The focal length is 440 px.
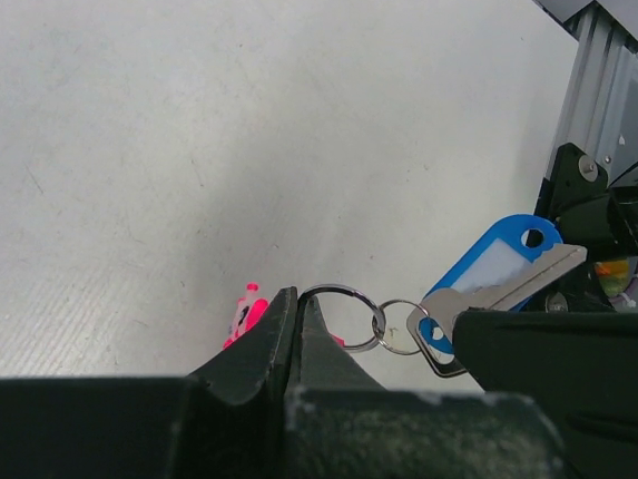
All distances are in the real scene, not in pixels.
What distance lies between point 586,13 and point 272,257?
50.9 cm

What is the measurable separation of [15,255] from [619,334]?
293 mm

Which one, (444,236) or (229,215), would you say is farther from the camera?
(444,236)

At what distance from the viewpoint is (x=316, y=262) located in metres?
0.331

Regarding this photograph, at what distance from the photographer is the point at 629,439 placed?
89 mm

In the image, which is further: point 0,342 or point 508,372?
point 0,342

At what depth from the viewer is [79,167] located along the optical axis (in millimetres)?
277

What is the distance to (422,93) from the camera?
406 millimetres

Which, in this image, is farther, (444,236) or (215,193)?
(444,236)

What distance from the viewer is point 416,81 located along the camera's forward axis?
40.5cm

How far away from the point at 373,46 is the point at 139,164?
0.758ft

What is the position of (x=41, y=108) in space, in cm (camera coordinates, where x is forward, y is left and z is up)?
(27.5, 17.7, 8.3)

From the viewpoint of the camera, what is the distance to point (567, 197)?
0.446 m

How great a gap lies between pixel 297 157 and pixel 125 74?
0.441ft

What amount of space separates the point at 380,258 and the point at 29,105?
0.873ft

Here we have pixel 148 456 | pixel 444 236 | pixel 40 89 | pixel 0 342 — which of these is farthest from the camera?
pixel 444 236

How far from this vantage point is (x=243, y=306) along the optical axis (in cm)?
30.1

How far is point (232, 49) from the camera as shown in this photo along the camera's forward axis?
0.336 meters

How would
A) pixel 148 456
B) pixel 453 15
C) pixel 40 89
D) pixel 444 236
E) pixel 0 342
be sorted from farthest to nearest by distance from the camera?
pixel 453 15, pixel 444 236, pixel 40 89, pixel 0 342, pixel 148 456

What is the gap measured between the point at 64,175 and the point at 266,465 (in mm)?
270

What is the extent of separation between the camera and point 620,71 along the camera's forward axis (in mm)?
538

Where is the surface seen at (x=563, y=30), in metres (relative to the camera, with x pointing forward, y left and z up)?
(0.512, -0.284, 0.242)

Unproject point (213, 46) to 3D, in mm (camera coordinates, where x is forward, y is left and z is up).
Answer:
(330, 80, 146)
